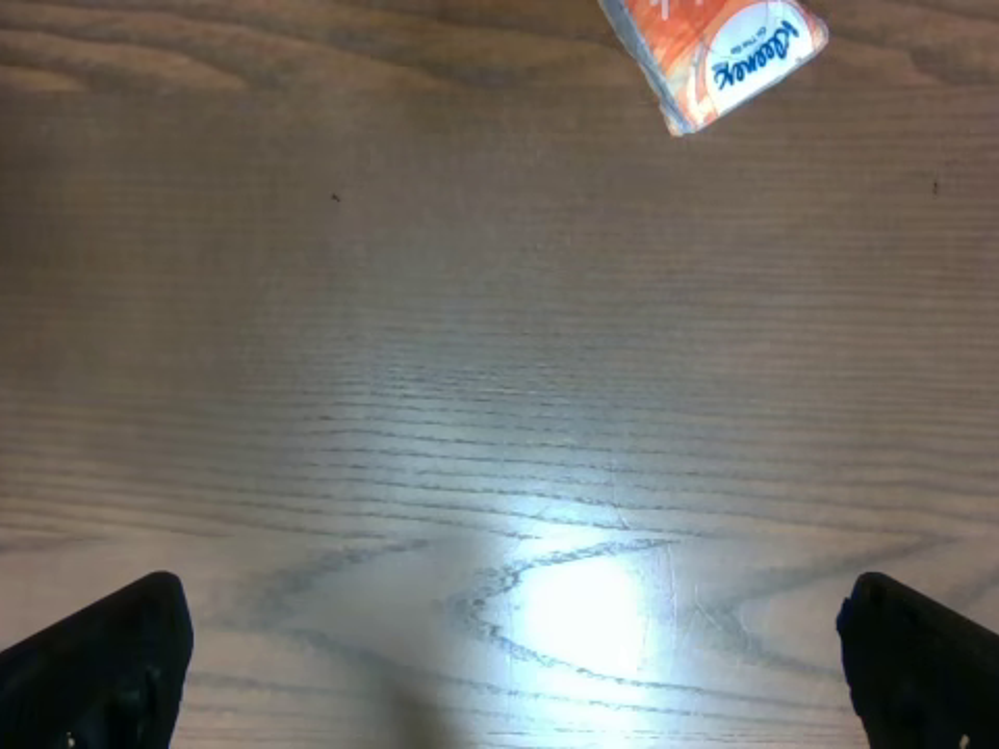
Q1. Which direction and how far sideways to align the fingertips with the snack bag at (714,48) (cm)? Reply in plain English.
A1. I need to move sideways to line up with the snack bag at (714,48), and the move is 6.4 cm to the right.

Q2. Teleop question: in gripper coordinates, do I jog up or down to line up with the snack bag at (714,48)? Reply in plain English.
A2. In the gripper's own frame, the vertical direction toward the snack bag at (714,48) is up.

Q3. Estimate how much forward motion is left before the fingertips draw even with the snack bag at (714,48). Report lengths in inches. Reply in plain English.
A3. Moving straight along its axis, the tool tip reaches the level of the snack bag at (714,48) after 6.3 in.

